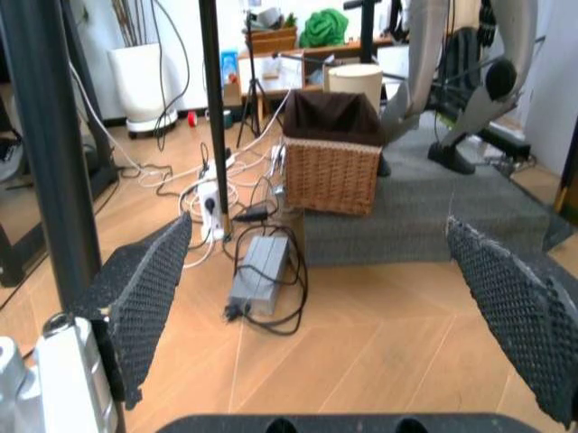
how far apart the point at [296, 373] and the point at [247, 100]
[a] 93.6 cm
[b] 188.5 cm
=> b
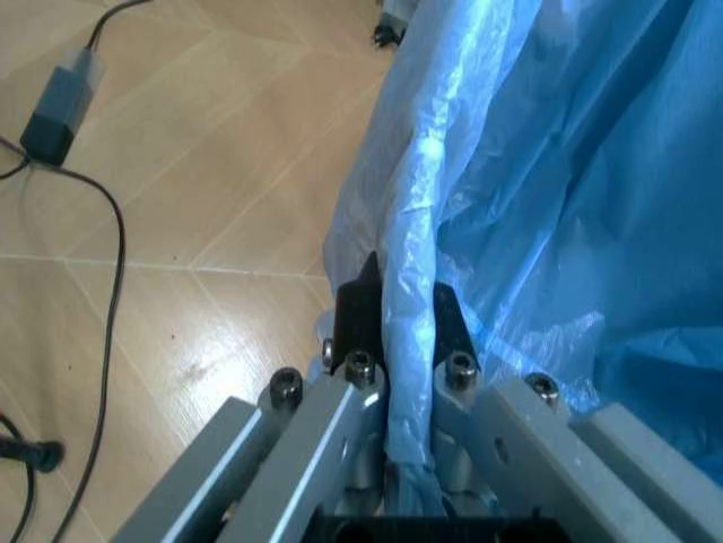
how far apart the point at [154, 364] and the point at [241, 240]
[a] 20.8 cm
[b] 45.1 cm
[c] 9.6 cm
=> a
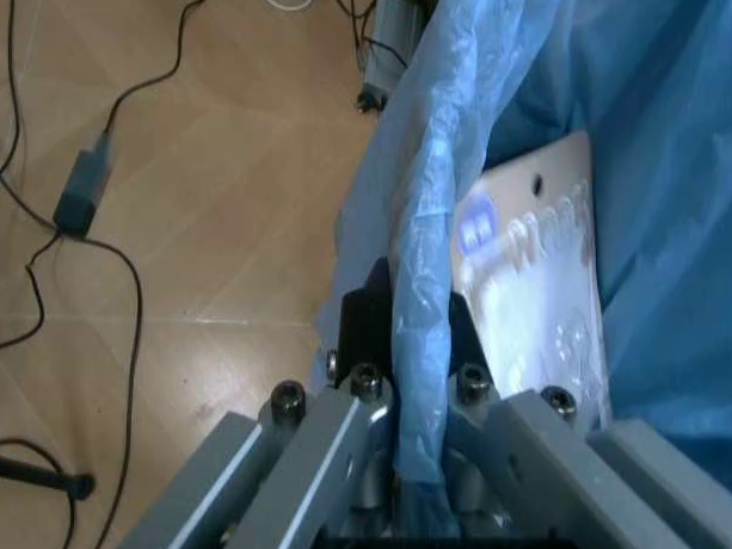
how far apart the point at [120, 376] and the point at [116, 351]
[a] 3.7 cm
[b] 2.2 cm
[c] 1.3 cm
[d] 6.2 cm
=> a
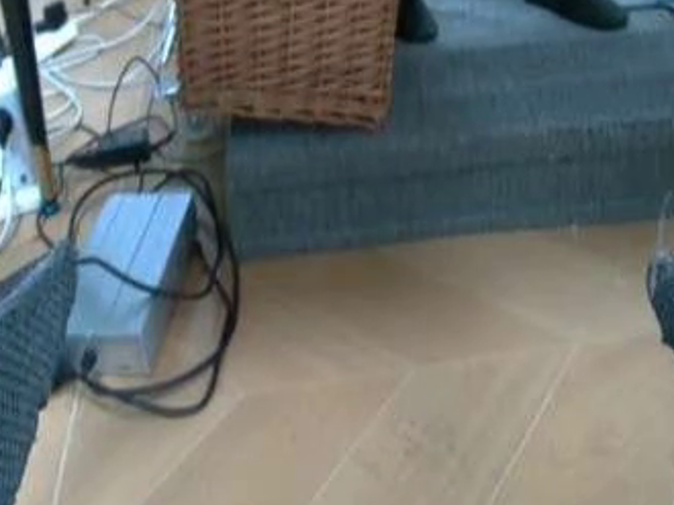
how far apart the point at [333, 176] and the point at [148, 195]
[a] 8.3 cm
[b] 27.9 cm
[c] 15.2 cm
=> b
